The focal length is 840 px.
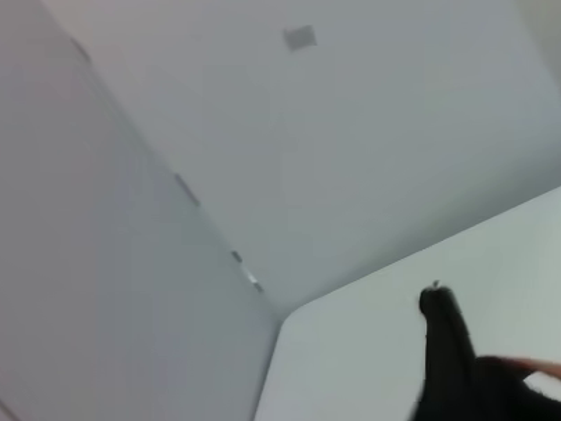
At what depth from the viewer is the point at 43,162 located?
2.451 feet

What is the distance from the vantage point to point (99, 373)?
67.9 centimetres

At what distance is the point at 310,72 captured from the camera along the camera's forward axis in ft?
2.90

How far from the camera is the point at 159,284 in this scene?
2.662ft

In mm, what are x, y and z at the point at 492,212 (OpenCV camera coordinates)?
(236, 2, 932)

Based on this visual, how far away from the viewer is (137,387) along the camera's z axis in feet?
2.34

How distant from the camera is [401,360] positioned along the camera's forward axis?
764 millimetres

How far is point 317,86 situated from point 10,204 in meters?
0.35

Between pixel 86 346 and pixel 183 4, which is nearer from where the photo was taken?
pixel 86 346

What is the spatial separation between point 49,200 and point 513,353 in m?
0.41

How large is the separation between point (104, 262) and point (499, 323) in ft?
1.15

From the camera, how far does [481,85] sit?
87.7 cm

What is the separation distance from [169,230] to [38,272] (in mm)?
213

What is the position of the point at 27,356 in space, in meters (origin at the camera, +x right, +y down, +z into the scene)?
(-0.183, 0.106, 0.624)

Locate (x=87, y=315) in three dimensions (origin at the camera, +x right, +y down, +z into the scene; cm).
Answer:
(-15.7, 8.6, 70.0)

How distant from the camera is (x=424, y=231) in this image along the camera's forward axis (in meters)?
0.95

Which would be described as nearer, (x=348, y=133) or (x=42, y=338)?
(x=42, y=338)

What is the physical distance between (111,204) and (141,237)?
4.5 cm

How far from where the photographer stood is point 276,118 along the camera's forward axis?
90.4 cm

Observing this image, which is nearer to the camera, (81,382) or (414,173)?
(81,382)

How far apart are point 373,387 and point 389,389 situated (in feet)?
0.08
